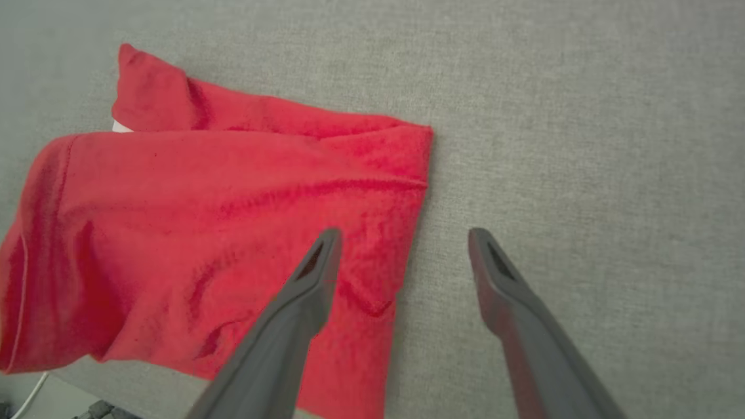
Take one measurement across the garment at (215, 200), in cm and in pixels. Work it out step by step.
True size ≈ 16.6 cm
Edge pixels: (184, 373), (236, 92)
Apparent size = √((236 − 184)² + (373 − 92)²) = 286 px
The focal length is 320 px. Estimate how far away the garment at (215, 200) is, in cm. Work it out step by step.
Depth = focal length × true size / apparent size = 320 × 16.6 / 286 = 18.6 cm
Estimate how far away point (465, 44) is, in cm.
19.2
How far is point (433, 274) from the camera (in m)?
0.166
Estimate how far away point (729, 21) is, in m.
0.171
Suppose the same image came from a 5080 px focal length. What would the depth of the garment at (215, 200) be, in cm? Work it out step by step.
Depth = focal length × true size / apparent size = 5080 × 16.6 / 286 = 294.9 cm
